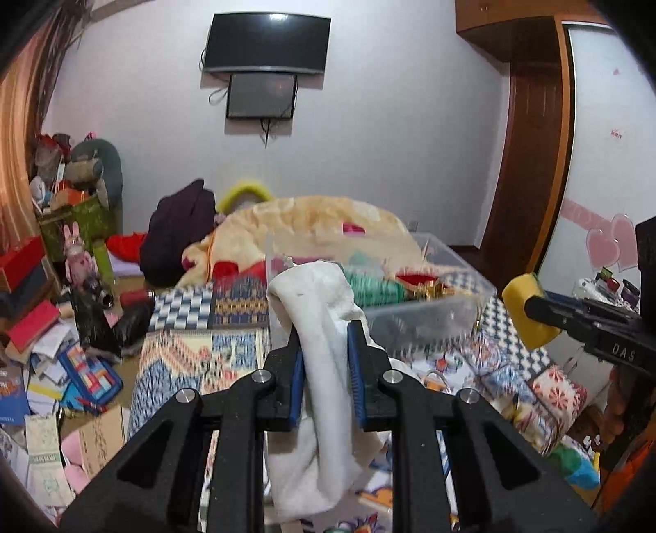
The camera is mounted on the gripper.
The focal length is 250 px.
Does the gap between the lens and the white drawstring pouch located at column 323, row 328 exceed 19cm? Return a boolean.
false
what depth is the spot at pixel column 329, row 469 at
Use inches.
approx. 2.8in
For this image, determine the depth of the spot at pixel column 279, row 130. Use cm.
approx. 136.5cm
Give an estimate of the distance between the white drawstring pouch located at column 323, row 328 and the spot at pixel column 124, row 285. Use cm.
approx. 96.6cm
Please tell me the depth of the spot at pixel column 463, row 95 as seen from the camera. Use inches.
approx. 58.8in
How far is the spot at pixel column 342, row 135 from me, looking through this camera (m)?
approx. 1.478m
